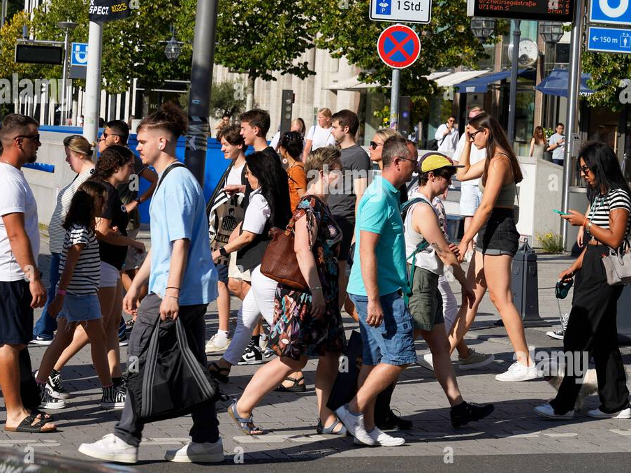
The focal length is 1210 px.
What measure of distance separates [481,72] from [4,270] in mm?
36096

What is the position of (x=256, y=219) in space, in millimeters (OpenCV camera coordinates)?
(-429, -122, 8793)

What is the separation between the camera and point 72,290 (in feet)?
25.7

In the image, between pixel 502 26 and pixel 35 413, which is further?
pixel 502 26

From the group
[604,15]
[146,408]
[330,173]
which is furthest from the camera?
[604,15]

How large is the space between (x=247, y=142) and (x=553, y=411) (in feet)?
10.7

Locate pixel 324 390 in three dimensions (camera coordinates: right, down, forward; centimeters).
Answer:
(6, 94, 744)

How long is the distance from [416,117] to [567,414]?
30.8 meters

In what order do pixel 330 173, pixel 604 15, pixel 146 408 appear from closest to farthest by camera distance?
pixel 146 408
pixel 330 173
pixel 604 15

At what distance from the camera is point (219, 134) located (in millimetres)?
10736

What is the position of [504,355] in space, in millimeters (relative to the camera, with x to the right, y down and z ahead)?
(1640, 1033, 10538)

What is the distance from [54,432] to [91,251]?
1.26 m

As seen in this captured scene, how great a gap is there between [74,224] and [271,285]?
1.33 metres

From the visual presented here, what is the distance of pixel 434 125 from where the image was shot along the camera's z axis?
153ft

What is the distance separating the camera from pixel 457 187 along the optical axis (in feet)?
86.9

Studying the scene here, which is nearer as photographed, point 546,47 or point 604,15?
point 604,15

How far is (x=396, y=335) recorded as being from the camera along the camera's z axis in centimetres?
705

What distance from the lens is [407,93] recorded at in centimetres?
3214

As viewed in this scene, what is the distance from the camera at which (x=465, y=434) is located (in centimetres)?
759

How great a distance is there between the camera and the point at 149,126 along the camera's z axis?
6.55m

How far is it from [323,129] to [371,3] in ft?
7.79

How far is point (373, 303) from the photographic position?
6.95 m
